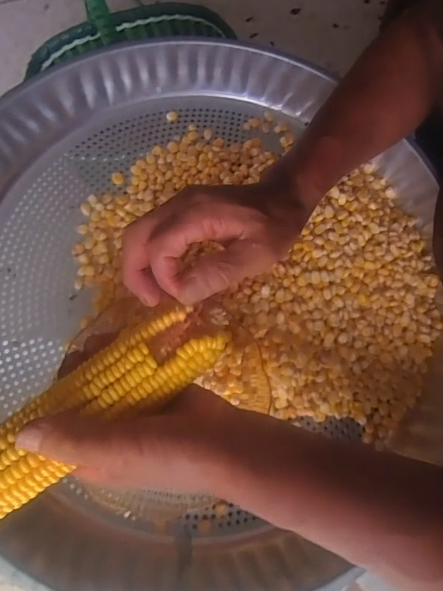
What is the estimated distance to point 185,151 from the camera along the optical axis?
1.428 feet

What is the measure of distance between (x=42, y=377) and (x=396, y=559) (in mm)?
312

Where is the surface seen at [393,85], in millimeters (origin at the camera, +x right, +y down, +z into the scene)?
(154, -189, 339)

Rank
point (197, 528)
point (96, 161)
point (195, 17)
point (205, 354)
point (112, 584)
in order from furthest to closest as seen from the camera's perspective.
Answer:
point (195, 17) > point (96, 161) > point (197, 528) > point (112, 584) > point (205, 354)

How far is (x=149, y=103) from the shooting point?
44.0cm

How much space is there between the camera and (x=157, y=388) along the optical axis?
0.941 feet

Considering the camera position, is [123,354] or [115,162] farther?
[115,162]

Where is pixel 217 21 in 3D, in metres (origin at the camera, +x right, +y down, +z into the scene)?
(-0.007, -0.557, 0.778)

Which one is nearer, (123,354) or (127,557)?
(123,354)

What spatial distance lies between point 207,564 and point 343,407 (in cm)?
17.3

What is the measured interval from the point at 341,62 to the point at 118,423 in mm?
1011

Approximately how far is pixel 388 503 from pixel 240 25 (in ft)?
3.575

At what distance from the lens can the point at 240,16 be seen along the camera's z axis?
3.243ft

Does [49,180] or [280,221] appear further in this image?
[49,180]

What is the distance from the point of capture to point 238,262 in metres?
0.270

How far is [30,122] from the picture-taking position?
0.397m

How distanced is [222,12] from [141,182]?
2.806 ft

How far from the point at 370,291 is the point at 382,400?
0.109 metres

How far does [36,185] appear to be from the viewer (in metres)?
0.418

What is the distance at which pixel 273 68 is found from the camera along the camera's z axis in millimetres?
419

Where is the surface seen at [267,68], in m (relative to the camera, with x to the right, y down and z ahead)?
(0.050, -0.250, 0.421)

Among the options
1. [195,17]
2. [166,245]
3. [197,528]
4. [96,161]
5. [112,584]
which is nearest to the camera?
[166,245]

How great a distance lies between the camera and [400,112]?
345mm
